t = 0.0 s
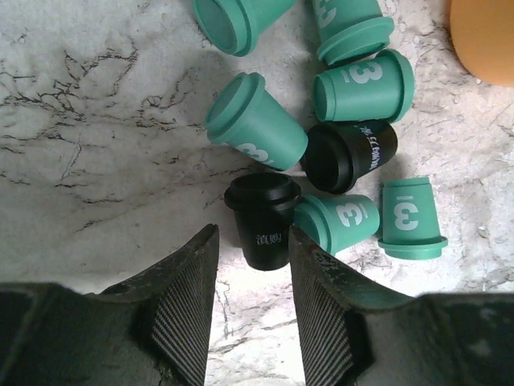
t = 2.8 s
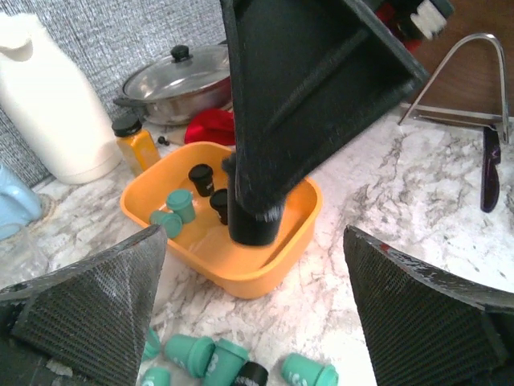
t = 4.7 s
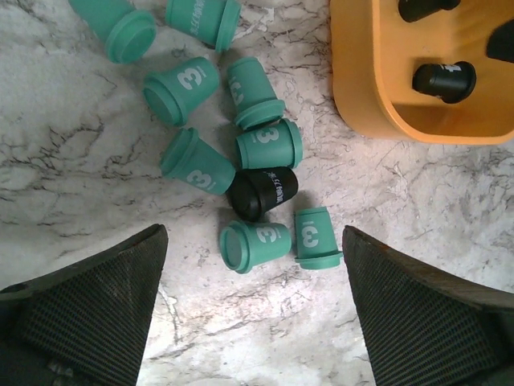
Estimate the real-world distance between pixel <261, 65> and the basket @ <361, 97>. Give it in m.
The distance is about 0.072 m.
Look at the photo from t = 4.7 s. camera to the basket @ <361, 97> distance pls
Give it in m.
It's roughly 0.214 m from the lens.
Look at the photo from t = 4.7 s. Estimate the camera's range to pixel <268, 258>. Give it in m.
Close to 0.213 m.
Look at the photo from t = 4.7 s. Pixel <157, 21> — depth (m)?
About 0.209 m.
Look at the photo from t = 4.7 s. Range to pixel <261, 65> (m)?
Looks like 0.216 m.
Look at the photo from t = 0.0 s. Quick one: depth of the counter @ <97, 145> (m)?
Approximately 0.144 m.
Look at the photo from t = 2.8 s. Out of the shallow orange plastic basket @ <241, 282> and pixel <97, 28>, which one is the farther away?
Pixel <97, 28>.
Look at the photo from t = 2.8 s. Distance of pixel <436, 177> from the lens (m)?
Pixel <436, 177> sits about 0.437 m away.
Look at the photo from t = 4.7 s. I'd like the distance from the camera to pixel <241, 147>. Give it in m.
0.208 m.
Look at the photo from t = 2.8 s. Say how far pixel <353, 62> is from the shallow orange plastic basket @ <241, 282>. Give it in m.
They're about 0.238 m apart.
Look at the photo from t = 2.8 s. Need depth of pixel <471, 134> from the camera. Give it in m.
Close to 0.492 m.
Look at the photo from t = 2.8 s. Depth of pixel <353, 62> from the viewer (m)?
Depth: 0.104 m.
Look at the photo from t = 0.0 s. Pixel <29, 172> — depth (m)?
0.139 m, roughly.
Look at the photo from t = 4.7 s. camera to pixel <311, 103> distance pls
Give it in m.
Roughly 0.253 m.
